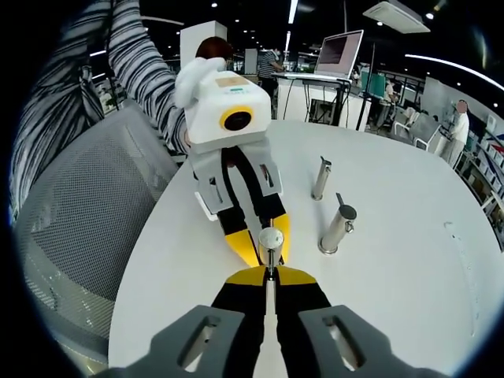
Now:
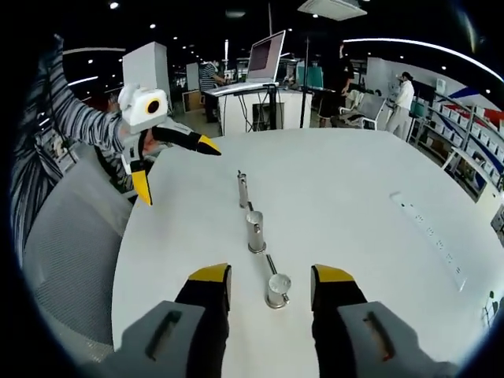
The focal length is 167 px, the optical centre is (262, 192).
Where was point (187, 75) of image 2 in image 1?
[245, 60]
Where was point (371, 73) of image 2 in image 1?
[427, 94]
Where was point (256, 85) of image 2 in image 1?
[328, 77]
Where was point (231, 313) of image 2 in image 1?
hidden
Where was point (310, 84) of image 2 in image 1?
[372, 92]
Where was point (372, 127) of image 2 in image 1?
[423, 150]
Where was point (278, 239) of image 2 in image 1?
[348, 244]
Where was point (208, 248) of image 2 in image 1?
hidden
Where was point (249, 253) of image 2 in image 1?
[316, 254]
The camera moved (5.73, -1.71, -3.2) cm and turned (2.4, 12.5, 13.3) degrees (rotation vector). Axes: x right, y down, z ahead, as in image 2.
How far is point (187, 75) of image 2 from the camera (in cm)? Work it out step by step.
In image 1: (245, 60)
Lens distortion: too large to triangulate
Estimated depth ~ 358.9 cm
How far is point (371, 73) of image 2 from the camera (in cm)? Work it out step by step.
In image 1: (427, 94)
Lens distortion: too large to triangulate
Estimated depth ~ 361.4 cm
